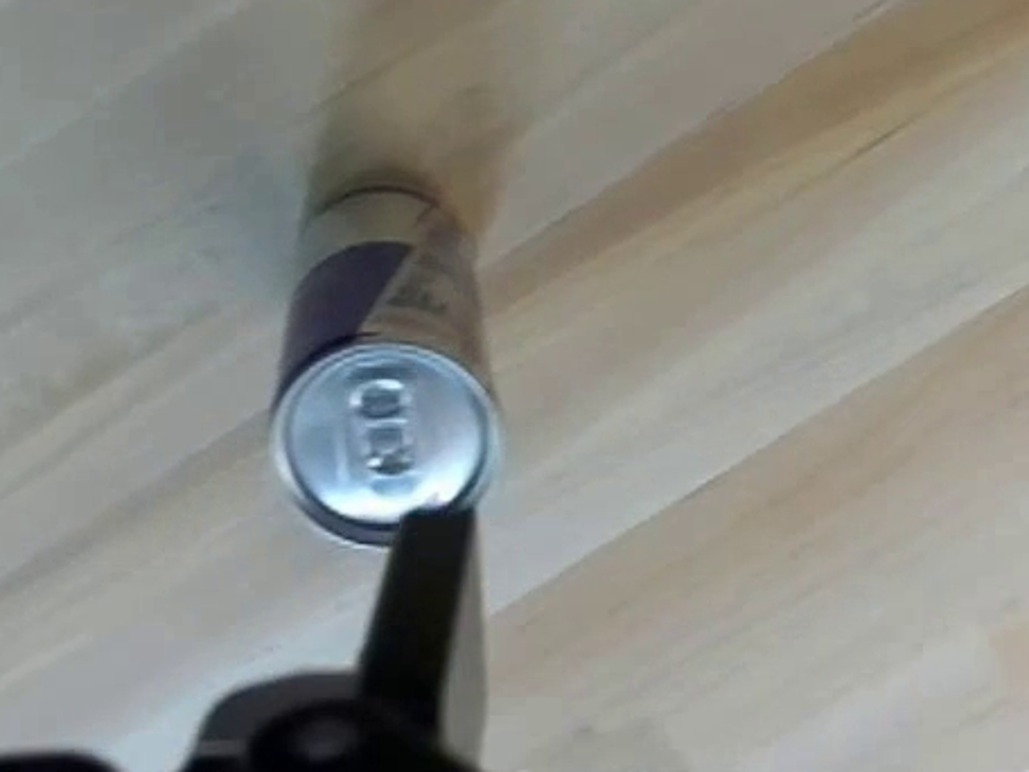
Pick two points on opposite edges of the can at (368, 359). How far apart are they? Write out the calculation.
Physical size ≈ 4.7 cm
Edges: (275, 373), (483, 343)
Size in the image = √((483 − 275)² + (373 − 343)²) = 210 px
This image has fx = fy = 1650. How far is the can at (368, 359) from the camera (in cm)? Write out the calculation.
Depth = focal length × physical size / size in the image = 1650 × 4.7 / 210 = 36.9 cm
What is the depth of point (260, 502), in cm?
51.9
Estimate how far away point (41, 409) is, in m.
0.50
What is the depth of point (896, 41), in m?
0.49
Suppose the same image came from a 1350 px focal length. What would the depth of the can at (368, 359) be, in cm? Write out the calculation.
Depth = focal length × physical size / size in the image = 1350 × 4.7 / 210 = 30.2 cm
